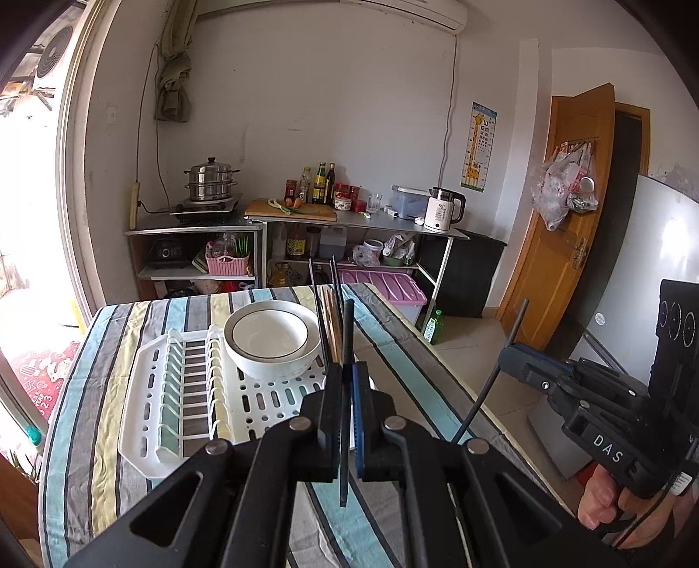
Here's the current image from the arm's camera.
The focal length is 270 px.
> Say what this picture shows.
A kitchen area with a dish rack and bowls on a cloth-covered table, seen from behind a black gripper.
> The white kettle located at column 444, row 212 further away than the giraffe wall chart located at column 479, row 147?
No
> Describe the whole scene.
A table with a striped cloth holds a white dish rack, white bowls and some upright chopsticks, with black gripper parts in front. Behind it, a counter along the wall carries a steamer pot, bottles, a cutting board and an electric kettle. An open wooden door with plastic bags hanging on it is at the right, and a bright opening is at the left.
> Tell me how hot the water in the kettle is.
Can't tell from the photo.
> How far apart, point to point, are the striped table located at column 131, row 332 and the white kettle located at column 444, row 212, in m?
It's about 1.41 metres.
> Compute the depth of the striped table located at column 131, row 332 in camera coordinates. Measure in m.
I'd estimate 0.42 metres.
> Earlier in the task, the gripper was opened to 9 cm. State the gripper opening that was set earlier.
9 cm
